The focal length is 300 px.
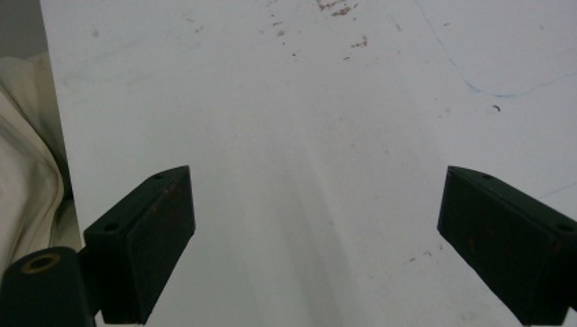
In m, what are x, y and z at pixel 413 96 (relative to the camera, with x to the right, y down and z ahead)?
(0.095, -0.051, 0.223)

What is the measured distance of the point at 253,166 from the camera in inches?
8.31

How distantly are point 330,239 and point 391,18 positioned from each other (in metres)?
0.185

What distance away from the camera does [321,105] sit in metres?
0.222

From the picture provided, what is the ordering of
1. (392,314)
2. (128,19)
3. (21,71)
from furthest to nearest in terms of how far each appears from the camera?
(21,71) > (128,19) > (392,314)

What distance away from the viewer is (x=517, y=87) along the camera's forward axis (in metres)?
0.225

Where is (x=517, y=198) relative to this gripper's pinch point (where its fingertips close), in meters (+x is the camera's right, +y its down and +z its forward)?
(0.050, 0.002, -0.037)

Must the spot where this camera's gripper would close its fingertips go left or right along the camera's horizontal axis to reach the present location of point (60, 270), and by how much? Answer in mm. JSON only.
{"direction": "left", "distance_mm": 52}

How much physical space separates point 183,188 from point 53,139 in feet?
1.379

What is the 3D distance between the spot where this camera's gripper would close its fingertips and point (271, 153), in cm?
10.4

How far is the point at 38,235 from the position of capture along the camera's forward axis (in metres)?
0.321

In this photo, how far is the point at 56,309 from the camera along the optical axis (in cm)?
4.8

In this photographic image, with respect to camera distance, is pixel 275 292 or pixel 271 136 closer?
pixel 275 292

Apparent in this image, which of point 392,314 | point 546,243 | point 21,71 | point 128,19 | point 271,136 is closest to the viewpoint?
point 546,243

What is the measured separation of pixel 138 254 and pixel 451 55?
25.6cm

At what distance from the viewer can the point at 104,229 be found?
2.42 inches

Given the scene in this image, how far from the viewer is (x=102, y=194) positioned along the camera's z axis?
0.209m

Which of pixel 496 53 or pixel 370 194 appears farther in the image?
pixel 496 53

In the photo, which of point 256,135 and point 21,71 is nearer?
point 256,135

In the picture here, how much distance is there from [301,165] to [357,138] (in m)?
0.045

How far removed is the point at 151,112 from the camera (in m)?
0.226

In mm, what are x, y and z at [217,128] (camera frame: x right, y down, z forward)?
(-52, -25, 220)

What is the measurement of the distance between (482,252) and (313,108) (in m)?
0.158

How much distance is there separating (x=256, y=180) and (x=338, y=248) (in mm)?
72

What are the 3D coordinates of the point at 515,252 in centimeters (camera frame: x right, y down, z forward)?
(5.5, 2.2, 7.2)

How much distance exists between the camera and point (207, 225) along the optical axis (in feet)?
0.660

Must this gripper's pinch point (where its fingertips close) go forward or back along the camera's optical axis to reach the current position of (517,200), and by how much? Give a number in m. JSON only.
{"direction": "back", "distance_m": 0.038}
